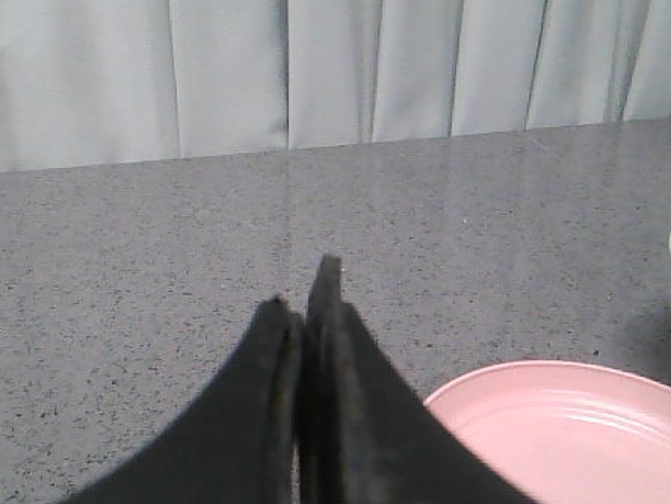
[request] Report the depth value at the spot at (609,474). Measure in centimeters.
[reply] 39.9 cm
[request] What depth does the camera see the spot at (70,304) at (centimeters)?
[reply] 52.9 cm
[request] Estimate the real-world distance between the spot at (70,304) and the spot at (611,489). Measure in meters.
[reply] 0.364 m
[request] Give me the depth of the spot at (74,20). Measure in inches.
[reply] 26.6 in
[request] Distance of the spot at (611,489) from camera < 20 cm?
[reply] no
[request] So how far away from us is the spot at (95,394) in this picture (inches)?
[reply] 17.7 in
